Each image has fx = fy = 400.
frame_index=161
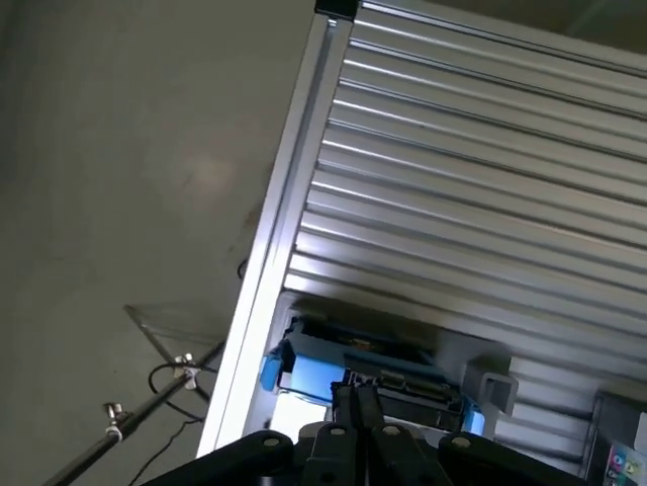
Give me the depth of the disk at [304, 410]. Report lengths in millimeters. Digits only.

337

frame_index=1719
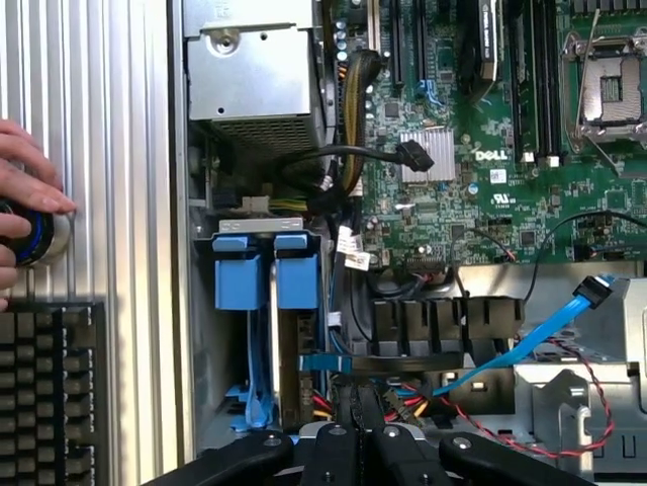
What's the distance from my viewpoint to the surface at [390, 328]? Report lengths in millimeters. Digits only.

268

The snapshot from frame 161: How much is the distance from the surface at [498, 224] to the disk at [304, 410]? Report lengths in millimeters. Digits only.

241

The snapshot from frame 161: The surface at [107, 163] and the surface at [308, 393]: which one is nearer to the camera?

surface at [308, 393]

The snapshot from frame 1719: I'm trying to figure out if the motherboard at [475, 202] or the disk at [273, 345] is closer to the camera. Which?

disk

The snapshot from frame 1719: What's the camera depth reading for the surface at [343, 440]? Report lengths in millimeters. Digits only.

102

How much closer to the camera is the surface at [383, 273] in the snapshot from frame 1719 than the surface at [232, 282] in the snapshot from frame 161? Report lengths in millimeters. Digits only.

850

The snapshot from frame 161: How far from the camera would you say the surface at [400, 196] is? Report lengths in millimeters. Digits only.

367

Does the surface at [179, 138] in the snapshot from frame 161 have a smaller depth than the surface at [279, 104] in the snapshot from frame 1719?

No.

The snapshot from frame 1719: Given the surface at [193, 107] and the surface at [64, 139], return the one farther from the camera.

surface at [64, 139]

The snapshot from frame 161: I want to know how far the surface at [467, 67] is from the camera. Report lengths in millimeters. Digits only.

370

